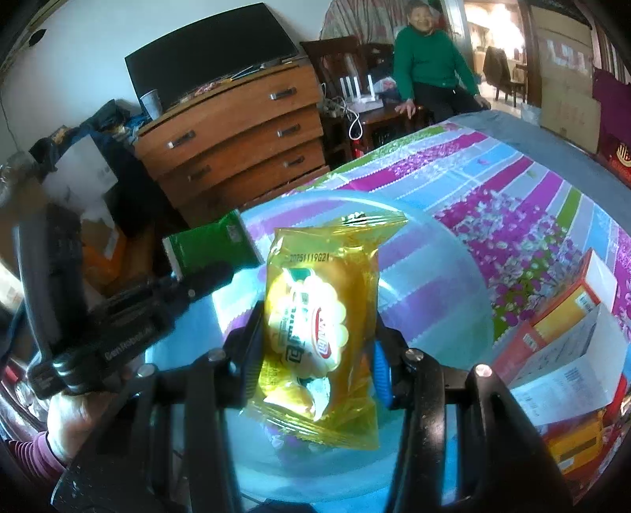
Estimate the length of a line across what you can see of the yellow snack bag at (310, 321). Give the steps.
Physical size ≈ 4.7 cm
Edges: (265, 316), (374, 330)
Size in pixels = √((374 − 265)² + (330 − 316)²) = 110 px
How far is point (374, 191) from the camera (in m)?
0.512
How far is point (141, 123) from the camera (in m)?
0.844
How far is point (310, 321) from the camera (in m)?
0.092
